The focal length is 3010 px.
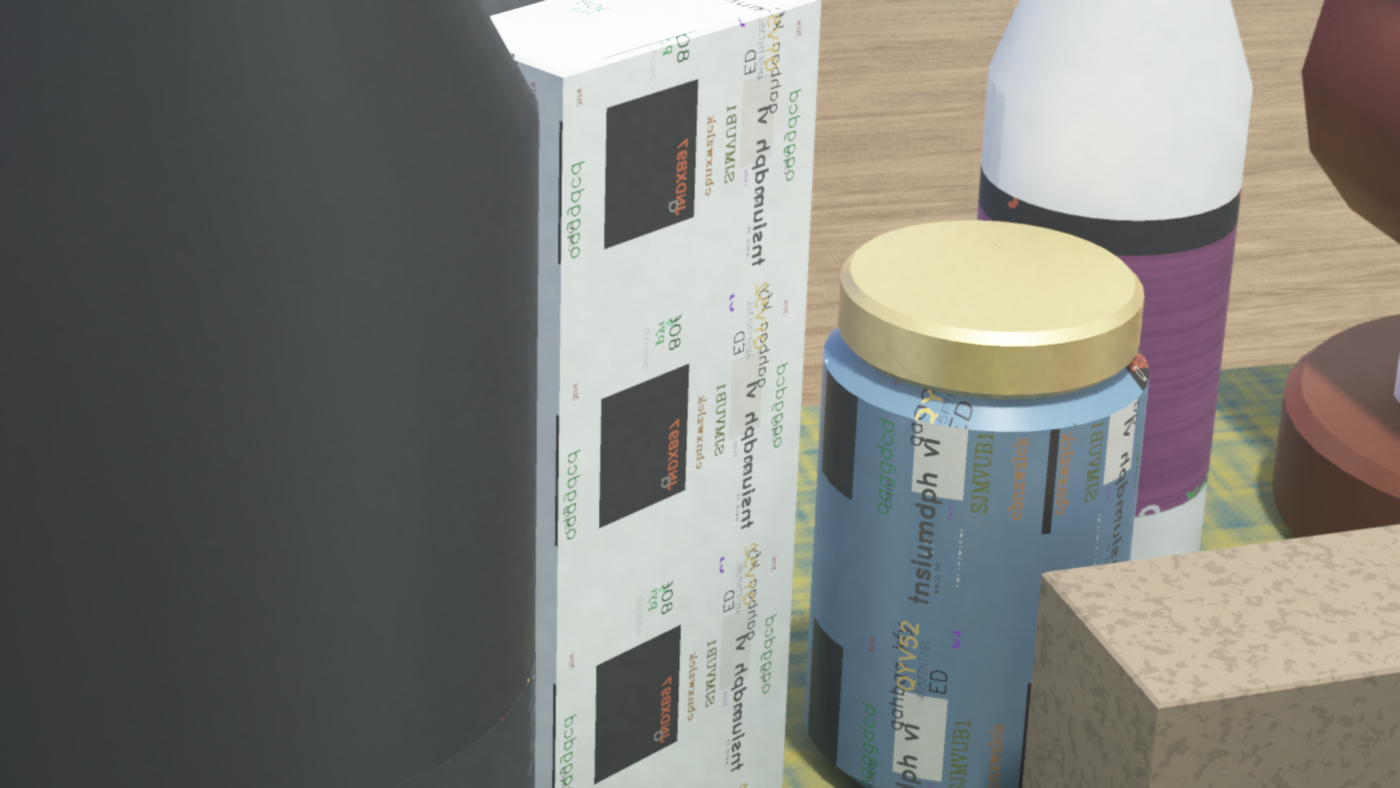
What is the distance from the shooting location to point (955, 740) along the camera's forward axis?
0.65 meters

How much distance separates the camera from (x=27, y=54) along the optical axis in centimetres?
34.1

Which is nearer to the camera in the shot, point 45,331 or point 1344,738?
point 45,331

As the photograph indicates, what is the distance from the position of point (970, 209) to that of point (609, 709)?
8.614 ft

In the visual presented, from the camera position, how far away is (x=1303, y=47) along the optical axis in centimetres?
371.5

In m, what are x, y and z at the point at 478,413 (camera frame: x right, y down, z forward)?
(-0.027, 0.002, 0.371)

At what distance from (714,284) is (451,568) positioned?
0.21 metres

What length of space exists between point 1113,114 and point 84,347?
1.179ft

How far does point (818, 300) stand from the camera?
296.3 cm

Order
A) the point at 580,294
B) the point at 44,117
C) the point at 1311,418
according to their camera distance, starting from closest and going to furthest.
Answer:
the point at 44,117, the point at 580,294, the point at 1311,418

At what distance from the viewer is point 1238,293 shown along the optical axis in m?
3.01

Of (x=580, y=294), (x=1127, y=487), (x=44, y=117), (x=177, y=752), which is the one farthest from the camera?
(x=1127, y=487)

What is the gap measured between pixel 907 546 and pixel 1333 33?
217mm

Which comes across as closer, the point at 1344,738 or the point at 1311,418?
the point at 1344,738

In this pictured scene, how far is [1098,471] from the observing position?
2.054 feet

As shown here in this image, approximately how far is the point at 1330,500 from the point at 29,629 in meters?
0.46

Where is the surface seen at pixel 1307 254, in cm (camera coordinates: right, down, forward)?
(62.8, -14.4, 310.9)

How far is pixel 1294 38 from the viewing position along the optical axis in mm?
3746

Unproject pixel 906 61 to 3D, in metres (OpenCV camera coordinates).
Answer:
(0.249, -0.400, 3.622)

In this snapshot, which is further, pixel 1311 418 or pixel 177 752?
pixel 1311 418

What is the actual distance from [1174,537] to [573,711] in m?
0.19

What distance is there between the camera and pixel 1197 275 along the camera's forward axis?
0.68 m

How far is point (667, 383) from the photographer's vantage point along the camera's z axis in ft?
1.90
